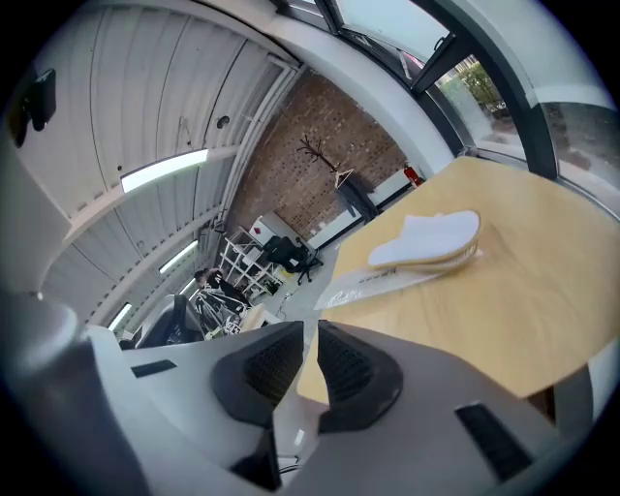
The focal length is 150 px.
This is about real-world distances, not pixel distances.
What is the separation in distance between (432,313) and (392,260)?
0.149 m

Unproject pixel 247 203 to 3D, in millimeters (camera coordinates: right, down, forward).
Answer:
(-1649, -1208, 3535)

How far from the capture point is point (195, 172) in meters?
2.109

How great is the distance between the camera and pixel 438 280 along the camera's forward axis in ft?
0.666

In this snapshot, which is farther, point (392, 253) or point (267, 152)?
point (267, 152)

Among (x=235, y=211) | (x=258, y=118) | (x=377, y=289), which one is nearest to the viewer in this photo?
(x=377, y=289)

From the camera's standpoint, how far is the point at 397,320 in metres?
0.221

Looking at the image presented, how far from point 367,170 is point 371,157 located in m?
0.217

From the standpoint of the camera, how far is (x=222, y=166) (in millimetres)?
2665

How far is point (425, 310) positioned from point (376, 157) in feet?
8.419

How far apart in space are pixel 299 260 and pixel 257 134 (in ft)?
8.051

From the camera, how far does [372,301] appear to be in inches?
11.83

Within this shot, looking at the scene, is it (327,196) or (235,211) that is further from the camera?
(235,211)

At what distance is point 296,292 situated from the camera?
2.853 m

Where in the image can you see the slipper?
(427, 240)

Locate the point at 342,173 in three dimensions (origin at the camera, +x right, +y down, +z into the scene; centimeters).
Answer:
(48.1, -118.0, 208.2)

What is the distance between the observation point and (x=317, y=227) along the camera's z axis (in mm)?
3275

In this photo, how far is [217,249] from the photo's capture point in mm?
5190
